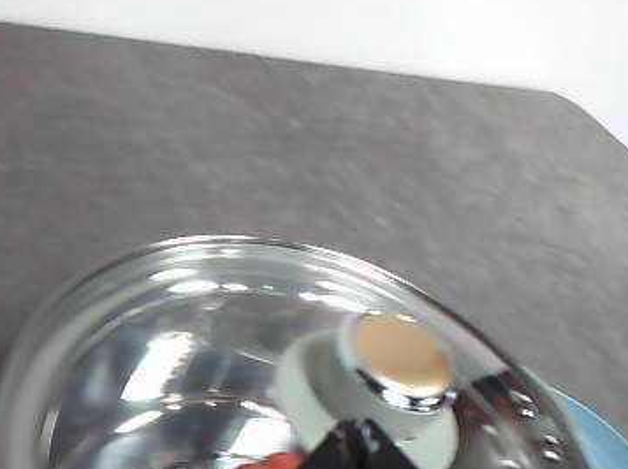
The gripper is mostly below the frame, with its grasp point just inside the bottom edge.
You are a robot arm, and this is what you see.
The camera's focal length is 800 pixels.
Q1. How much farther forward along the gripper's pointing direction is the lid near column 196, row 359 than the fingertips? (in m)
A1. around 0.220 metres

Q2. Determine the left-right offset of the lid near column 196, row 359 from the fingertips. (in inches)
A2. 2.9 inches to the left

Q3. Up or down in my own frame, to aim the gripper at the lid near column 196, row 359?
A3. down

